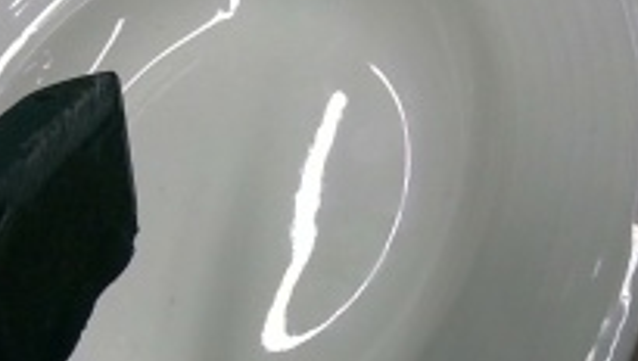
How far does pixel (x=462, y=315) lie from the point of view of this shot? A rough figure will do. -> The estimated depth of pixel (x=462, y=315) from the camera is 12cm.
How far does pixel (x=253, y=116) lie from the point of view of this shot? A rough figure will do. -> The estimated depth of pixel (x=253, y=116) from the camera is 19cm.
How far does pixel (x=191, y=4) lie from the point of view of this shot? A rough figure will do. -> The estimated depth of pixel (x=191, y=4) from the camera is 21cm.
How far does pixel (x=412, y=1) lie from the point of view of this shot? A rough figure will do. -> The estimated depth of pixel (x=412, y=1) from the camera is 17cm.
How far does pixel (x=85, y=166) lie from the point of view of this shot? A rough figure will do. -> The estimated depth of pixel (x=85, y=166) from the camera is 9cm.
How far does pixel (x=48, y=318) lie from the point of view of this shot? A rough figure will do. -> The estimated depth of pixel (x=48, y=318) from the camera is 8cm.
